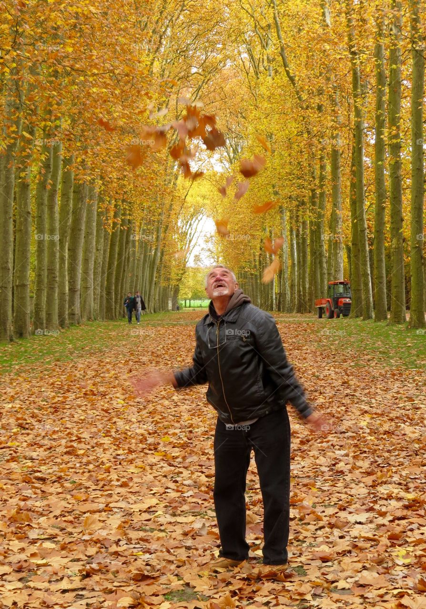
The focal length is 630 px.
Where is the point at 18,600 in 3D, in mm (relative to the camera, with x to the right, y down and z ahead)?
(-1222, 1863, 3973)

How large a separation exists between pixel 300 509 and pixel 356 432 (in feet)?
10.1

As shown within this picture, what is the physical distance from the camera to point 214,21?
3581 cm

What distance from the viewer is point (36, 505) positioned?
6.05 meters

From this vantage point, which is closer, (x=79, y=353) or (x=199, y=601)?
(x=199, y=601)

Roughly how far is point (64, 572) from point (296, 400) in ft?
6.78

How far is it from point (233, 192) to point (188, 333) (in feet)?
87.9

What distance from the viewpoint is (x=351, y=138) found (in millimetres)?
30781

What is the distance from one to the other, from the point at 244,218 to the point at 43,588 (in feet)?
148

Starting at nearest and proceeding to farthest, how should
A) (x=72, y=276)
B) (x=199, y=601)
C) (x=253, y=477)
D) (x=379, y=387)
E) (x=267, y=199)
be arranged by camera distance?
(x=199, y=601) < (x=253, y=477) < (x=379, y=387) < (x=72, y=276) < (x=267, y=199)

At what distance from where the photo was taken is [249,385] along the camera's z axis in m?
4.19

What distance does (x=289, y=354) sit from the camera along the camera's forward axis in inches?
697

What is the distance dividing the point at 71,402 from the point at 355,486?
6.67 metres

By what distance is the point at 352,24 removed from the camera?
18.1 metres

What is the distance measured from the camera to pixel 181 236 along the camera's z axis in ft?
224

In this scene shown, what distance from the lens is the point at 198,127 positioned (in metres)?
4.20

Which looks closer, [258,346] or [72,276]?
[258,346]

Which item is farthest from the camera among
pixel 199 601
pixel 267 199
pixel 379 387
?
pixel 267 199

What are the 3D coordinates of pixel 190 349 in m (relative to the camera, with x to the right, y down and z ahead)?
(-0.69, 1.41, 19.56)

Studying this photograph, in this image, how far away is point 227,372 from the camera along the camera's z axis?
13.8 ft

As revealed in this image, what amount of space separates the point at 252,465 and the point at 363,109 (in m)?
19.7

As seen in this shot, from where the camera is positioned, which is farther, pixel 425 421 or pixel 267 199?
pixel 267 199

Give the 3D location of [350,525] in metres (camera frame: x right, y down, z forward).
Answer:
(1.14, 1.83, 5.22)
